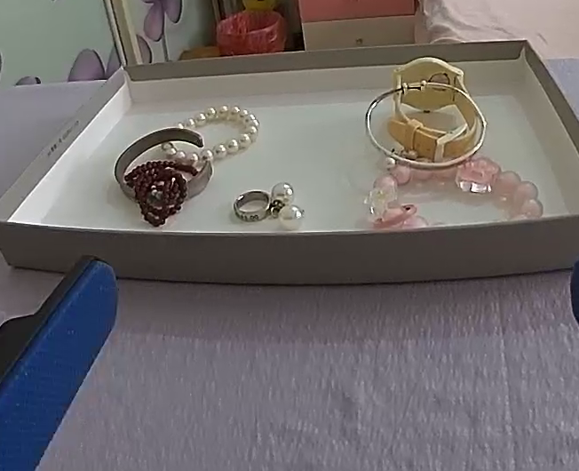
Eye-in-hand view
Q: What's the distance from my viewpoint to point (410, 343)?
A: around 22.6 centimeters
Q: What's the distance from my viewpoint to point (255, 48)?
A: around 189.8 centimeters
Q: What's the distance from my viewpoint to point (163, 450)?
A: around 20.3 centimeters
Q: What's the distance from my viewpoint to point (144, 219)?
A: around 31.2 centimeters
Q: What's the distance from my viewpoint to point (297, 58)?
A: around 40.2 centimeters
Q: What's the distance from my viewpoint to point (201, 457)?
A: around 19.9 centimeters
